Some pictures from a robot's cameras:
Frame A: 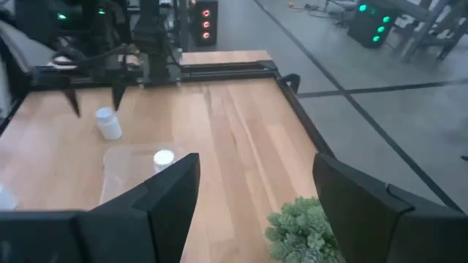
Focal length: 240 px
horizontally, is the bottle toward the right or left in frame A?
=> Left
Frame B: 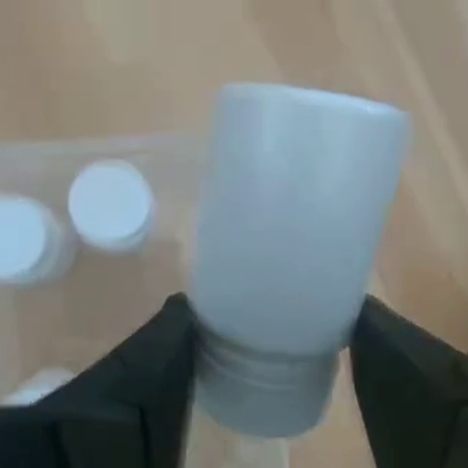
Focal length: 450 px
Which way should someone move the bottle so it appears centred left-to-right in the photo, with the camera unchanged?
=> Left
